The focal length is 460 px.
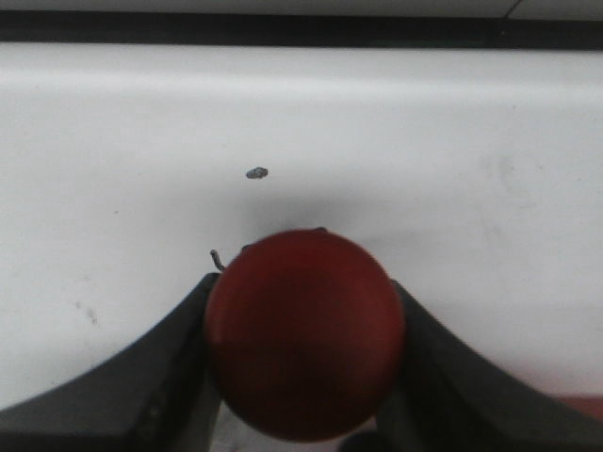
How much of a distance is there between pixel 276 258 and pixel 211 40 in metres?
0.116

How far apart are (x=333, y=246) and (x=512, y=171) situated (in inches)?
4.14

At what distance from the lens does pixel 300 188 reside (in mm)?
168

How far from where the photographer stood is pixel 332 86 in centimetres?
17.5

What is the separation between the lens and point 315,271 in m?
0.090

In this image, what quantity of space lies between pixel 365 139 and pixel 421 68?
0.036m

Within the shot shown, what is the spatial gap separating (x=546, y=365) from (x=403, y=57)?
4.75 inches

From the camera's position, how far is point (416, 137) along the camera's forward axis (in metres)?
0.172

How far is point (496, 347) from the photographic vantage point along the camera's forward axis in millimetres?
159

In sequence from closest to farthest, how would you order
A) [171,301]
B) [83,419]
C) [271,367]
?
[83,419]
[271,367]
[171,301]

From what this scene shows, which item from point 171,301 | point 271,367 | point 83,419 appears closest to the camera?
point 83,419

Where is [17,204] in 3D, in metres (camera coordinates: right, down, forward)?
(-0.101, 0.000, 0.165)

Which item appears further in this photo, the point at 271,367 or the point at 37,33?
the point at 37,33

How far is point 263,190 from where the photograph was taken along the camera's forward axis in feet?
0.551

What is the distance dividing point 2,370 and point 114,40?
0.406 ft

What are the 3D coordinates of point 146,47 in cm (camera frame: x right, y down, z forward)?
(-5.9, -6.0, 17.6)

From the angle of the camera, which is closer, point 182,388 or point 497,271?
point 182,388

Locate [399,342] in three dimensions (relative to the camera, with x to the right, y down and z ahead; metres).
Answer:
(0.019, 0.027, 0.091)

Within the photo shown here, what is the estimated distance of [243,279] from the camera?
0.091 metres

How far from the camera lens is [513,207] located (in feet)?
0.551

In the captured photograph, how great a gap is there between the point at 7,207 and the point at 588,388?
20.9 centimetres

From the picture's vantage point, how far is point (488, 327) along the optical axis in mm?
160
